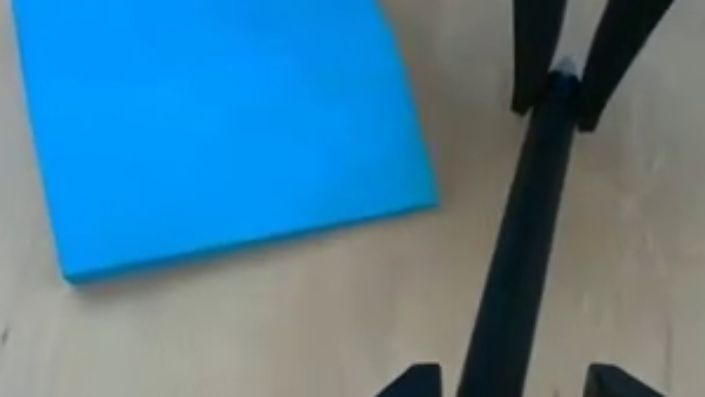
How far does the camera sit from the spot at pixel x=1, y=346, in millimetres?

143 mm.

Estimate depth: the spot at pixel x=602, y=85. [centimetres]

15.8 cm.

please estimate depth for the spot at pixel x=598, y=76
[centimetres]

15.7 cm.

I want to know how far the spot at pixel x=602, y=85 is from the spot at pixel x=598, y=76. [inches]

0.1 in.

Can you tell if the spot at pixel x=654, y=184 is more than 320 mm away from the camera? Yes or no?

No.

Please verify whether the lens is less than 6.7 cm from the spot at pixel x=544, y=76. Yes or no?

No.

